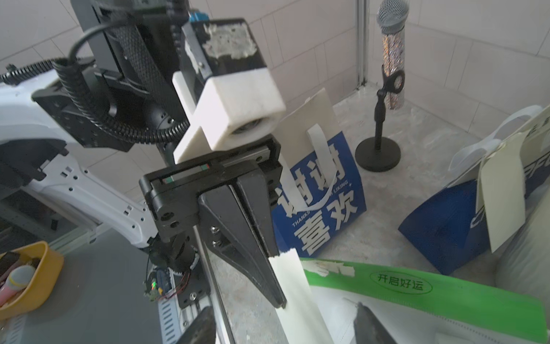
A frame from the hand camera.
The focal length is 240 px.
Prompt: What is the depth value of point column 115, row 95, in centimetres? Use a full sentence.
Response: In camera coordinates, point column 115, row 95 has a depth of 21.0 centimetres.

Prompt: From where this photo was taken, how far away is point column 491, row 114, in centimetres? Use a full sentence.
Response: In this image, the depth of point column 491, row 114 is roughly 55.0 centimetres.

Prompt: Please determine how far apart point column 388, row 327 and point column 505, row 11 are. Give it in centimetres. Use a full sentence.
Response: The 3D distance between point column 388, row 327 and point column 505, row 11 comes to 57.6 centimetres.

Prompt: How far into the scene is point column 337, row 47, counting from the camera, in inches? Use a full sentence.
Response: Looking through the camera, point column 337, row 47 is about 32.1 inches away.

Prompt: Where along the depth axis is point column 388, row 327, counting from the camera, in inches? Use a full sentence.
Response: The camera sees point column 388, row 327 at a depth of 9.0 inches.

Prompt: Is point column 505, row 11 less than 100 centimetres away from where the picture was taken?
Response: yes

